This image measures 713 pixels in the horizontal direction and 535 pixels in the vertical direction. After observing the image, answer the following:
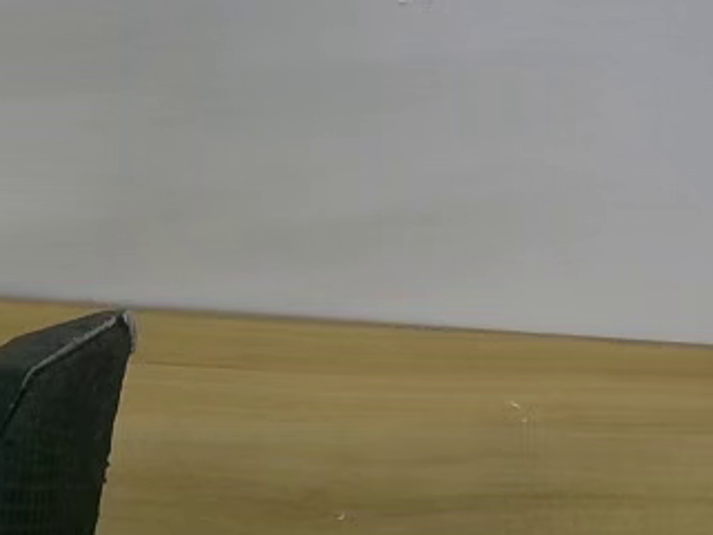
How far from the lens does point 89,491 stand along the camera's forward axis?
0.287 ft

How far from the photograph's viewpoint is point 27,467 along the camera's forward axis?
7.2 cm

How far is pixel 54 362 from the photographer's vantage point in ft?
0.261

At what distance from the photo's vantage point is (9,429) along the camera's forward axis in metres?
0.069
